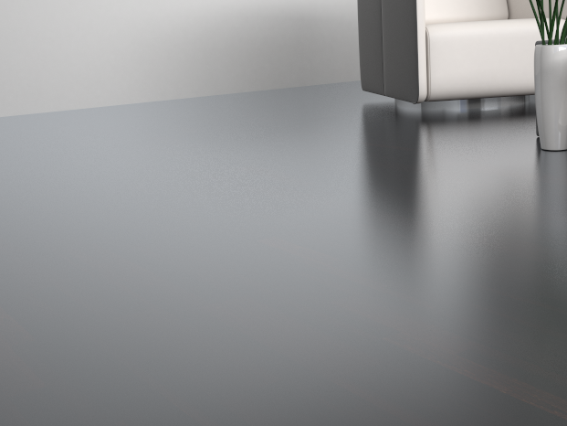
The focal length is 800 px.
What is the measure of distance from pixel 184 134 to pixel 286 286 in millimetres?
1941

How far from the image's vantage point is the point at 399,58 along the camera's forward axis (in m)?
3.52

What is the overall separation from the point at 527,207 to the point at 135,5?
333 cm

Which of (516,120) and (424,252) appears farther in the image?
(516,120)

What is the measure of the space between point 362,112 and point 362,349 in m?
2.65

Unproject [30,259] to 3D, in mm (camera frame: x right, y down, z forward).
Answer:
(-468, 84, 1497)

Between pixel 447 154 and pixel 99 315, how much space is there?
1481mm

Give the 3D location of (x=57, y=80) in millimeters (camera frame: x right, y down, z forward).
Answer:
(-1245, -722, 4338)

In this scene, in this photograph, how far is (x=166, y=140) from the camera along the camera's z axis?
118 inches

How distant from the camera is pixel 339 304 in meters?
1.19

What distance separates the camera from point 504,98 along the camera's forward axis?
141 inches

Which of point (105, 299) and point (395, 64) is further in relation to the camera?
point (395, 64)

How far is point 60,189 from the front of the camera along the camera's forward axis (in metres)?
2.14

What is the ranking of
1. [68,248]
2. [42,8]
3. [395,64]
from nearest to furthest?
1. [68,248]
2. [395,64]
3. [42,8]

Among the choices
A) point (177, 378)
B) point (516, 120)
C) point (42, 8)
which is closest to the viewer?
point (177, 378)

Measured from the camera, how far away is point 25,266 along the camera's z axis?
1.45 metres

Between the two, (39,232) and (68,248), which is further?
(39,232)

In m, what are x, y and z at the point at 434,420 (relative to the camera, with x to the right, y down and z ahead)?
(0.15, 0.21, 0.85)

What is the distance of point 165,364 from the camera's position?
3.32ft

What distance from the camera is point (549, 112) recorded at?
2.35m

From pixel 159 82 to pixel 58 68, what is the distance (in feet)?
2.02

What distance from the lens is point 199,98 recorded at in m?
4.76

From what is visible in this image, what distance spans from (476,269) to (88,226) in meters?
0.83
